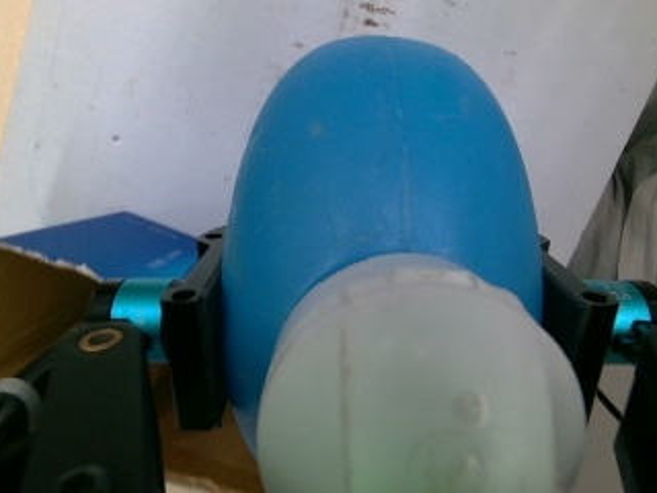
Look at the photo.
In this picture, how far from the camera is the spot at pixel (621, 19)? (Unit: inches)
14
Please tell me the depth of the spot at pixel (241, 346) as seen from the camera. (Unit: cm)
9
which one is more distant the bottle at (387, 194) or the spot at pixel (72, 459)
bottle at (387, 194)
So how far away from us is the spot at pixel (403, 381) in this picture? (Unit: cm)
5
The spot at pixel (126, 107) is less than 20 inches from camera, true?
yes
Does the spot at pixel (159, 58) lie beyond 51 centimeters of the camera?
no
